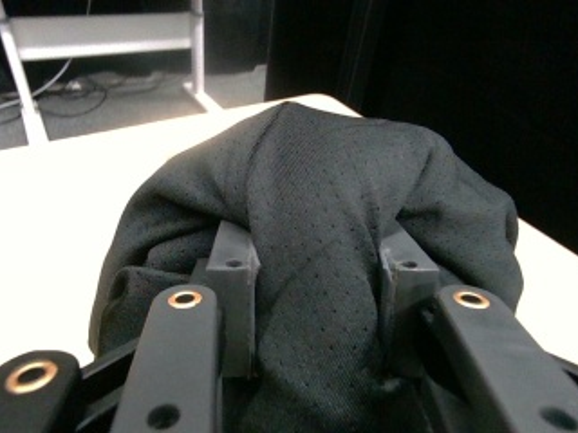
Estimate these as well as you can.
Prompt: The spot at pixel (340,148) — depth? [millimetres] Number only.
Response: 97

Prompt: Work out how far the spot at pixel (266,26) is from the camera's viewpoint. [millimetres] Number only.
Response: 2071

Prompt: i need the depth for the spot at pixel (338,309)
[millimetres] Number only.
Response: 80

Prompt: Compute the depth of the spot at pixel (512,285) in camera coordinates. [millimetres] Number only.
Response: 106

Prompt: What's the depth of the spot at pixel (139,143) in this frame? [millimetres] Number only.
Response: 419

